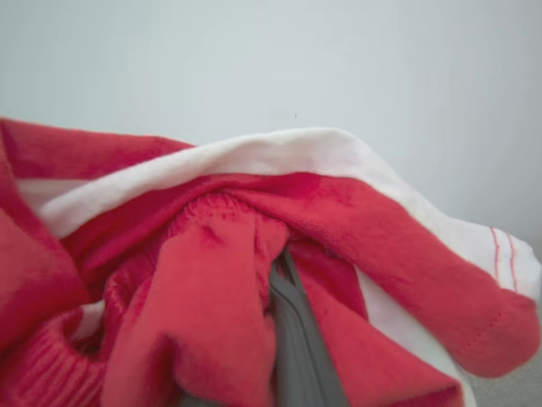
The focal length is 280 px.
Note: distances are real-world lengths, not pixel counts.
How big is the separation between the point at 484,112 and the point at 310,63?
38.5 centimetres

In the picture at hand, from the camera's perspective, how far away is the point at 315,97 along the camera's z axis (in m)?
0.608

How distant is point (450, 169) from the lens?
0.629 metres

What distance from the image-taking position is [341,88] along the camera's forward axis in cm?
59.8

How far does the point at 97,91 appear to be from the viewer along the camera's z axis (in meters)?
0.630

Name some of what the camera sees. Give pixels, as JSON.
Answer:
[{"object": "clothing", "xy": [201, 238]}]

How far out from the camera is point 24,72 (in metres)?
0.626

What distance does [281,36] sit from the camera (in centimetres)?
57.8

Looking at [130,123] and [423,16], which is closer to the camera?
[423,16]

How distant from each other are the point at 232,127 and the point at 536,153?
0.684 metres

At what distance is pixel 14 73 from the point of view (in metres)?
0.628

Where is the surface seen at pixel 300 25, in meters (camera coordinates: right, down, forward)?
(0.057, -0.354, 0.571)

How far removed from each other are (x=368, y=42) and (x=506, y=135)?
14.34 inches

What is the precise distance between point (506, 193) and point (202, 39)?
76.0 cm

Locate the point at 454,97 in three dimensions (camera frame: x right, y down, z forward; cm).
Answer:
(38.4, -22.2, 58.7)

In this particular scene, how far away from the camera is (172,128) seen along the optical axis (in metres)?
0.644
